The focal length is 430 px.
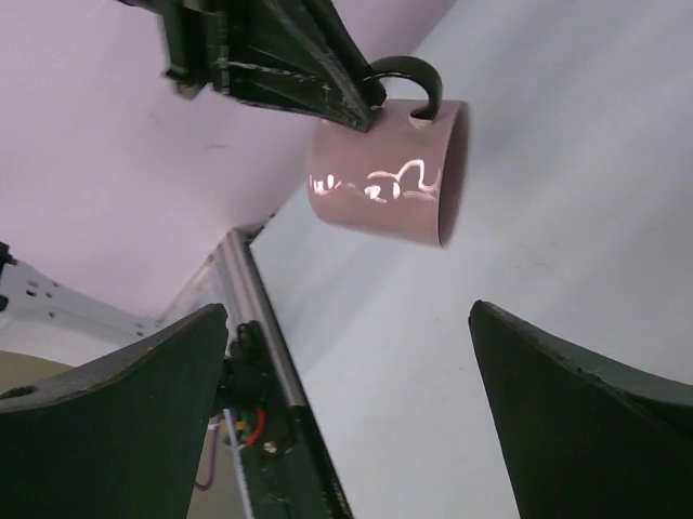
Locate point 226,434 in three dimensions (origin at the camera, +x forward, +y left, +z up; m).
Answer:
(0.604, 0.179, -0.247)

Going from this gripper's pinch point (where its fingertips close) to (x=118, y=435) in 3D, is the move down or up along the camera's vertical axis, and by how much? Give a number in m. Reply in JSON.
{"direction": "down", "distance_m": 0.017}

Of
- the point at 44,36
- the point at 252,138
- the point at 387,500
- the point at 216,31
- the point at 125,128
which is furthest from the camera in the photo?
the point at 252,138

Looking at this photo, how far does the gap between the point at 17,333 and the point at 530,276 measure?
1.450 ft

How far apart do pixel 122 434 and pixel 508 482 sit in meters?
0.35

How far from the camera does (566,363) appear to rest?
0.285 feet

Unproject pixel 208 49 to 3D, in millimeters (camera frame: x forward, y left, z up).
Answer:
(208, 71, 106)

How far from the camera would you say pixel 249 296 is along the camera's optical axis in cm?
67.0

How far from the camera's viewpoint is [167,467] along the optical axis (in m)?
0.10

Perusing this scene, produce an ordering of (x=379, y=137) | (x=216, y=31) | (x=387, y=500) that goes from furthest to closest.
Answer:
(x=387, y=500)
(x=379, y=137)
(x=216, y=31)

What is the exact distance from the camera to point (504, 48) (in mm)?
495

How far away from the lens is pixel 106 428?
0.252ft

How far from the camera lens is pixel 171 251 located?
0.75 meters

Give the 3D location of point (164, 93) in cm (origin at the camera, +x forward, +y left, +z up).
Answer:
(57.2, 25.5, 23.0)

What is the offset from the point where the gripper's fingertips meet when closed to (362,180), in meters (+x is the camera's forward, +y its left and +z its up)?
(0.092, -0.007, 0.064)

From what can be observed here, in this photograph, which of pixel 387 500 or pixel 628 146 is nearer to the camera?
pixel 628 146

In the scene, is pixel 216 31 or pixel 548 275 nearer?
pixel 216 31

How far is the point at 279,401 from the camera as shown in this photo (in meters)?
0.54

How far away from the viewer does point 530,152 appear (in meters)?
0.43

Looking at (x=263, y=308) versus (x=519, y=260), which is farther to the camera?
(x=263, y=308)

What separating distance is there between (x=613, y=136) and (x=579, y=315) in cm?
16.7

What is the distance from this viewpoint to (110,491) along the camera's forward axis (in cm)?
7.9

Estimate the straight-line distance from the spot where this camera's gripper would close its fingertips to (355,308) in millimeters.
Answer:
373

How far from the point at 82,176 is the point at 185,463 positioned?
626 mm

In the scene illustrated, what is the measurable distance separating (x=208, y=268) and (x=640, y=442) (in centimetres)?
78.6

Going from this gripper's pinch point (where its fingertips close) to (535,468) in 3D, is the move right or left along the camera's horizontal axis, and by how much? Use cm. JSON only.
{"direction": "right", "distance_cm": 4.4}

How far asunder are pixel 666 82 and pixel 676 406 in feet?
1.39
